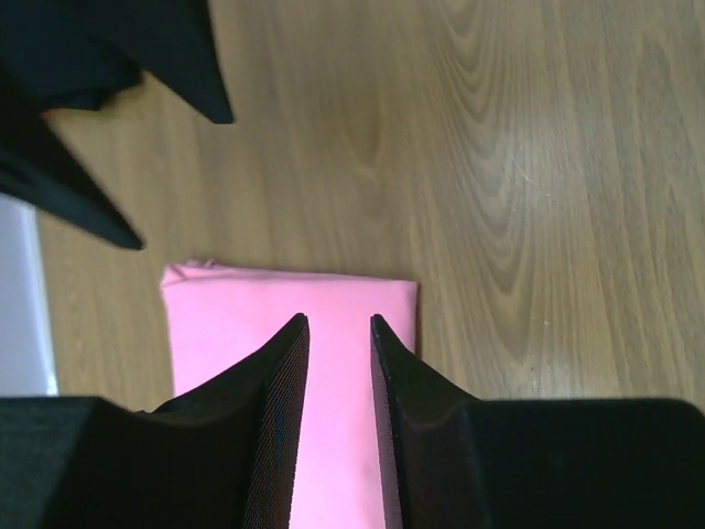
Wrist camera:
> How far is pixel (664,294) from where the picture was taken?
18.9 cm
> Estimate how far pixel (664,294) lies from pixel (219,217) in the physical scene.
28.5 cm
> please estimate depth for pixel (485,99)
22.3 cm
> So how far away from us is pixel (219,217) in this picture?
33.2 cm
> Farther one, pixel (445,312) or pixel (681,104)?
pixel (445,312)
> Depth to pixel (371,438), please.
24.0 cm
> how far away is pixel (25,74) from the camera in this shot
41.1 cm
